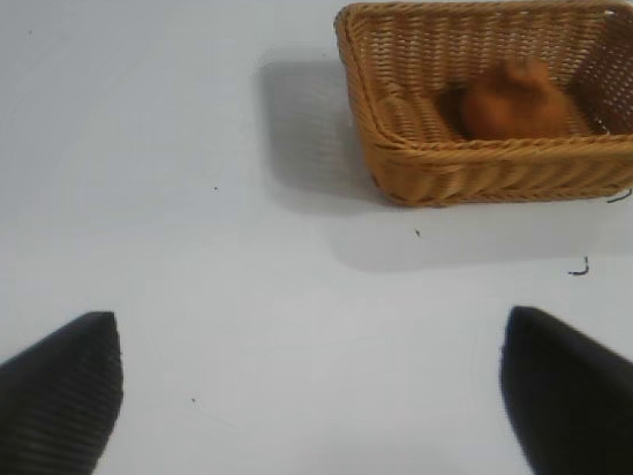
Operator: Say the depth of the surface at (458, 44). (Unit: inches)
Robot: approximately 20.8 inches
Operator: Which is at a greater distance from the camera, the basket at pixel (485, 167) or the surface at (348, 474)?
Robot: the basket at pixel (485, 167)
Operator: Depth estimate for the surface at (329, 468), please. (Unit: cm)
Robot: approximately 35.1 centimetres
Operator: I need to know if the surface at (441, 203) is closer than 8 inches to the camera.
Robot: no
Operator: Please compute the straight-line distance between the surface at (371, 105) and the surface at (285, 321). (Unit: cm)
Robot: approximately 16.3 centimetres
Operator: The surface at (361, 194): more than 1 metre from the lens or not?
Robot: no
